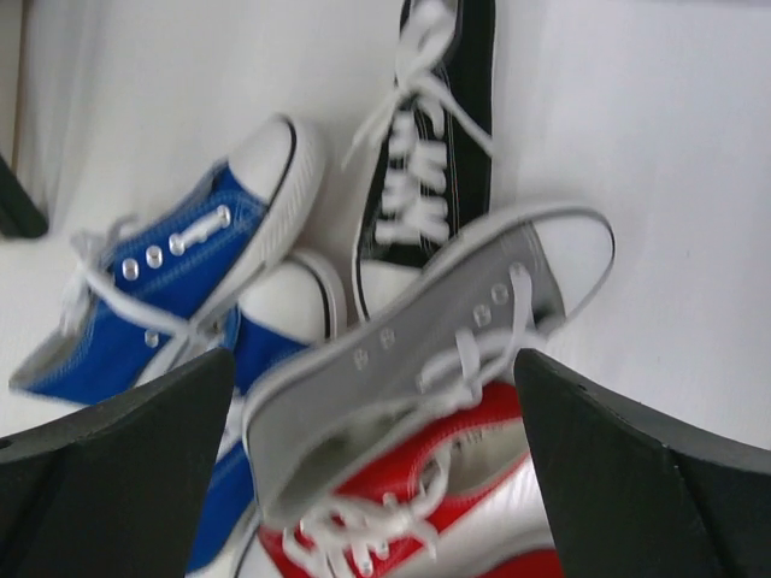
### If the grey sneaker at (525, 265) tows the blue shoe at (148, 294) behind it, which way is the pair heading in the image, left or right?
Right

### Counting the grey sneaker at (525, 265) and the blue shoe at (148, 294), how many lie further left in the image than the blue shoe at (148, 294): one or none?
None

